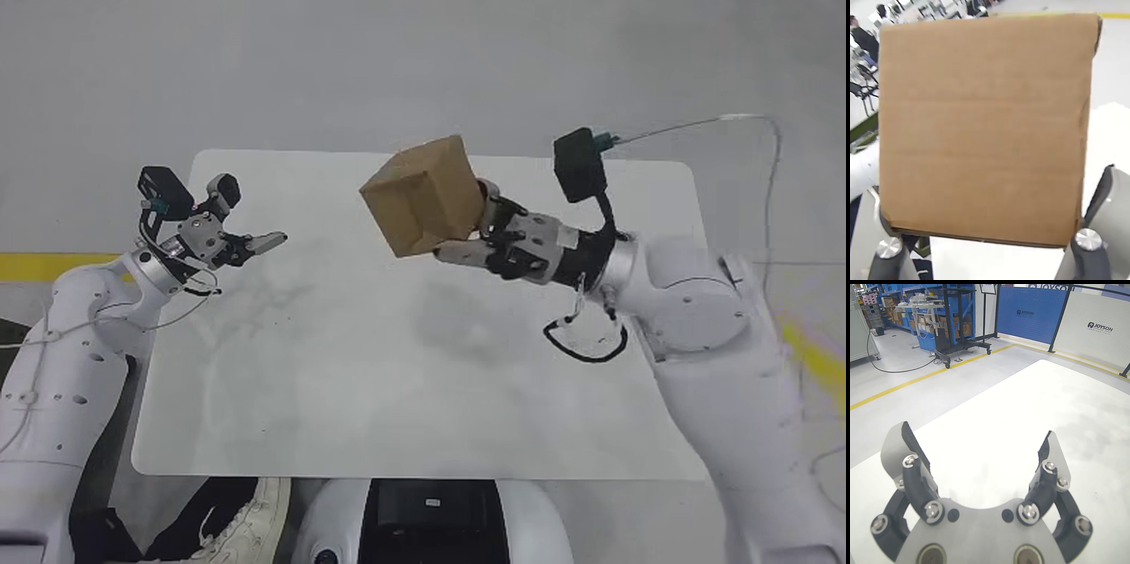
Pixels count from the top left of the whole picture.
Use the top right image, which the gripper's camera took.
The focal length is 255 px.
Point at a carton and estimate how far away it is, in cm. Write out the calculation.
Location: (983, 132)
Endpoints: (986, 241), (991, 18)
Span in pixels = √((991 − 986)² + (241 − 18)²) = 223 px
Real span ≈ 8.2 cm
Depth = focal length × real span ÷ span in pixels = 255 × 8.2 ÷ 223 = 9.4 cm
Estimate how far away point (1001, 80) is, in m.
0.09
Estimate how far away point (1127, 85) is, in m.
1.71
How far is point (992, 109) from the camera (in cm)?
9.1
